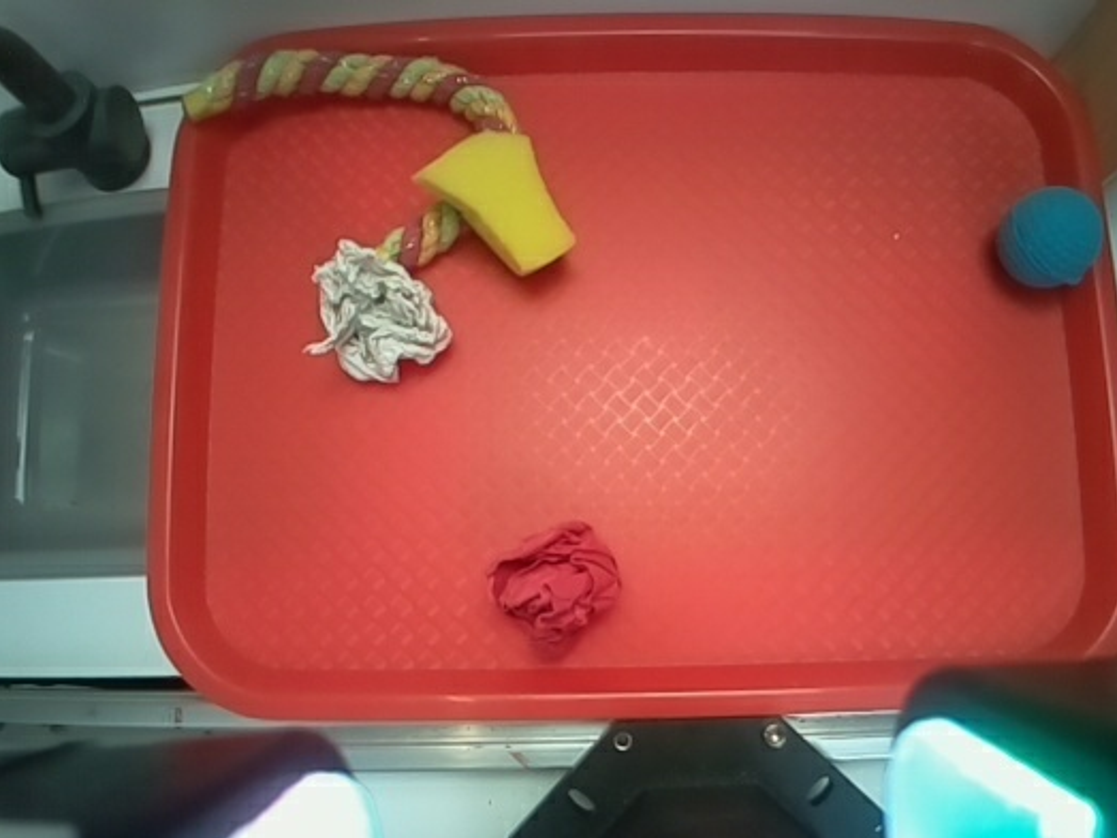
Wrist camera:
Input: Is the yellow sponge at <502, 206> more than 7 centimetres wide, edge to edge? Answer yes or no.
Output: No.
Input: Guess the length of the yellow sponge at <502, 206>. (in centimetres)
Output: Roughly 6 centimetres.
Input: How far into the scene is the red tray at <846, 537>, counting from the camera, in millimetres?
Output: Roughly 294 millimetres.
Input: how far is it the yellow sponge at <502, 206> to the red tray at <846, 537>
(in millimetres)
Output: Roughly 192 millimetres.
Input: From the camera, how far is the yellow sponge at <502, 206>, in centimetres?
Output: Roughly 27 centimetres.
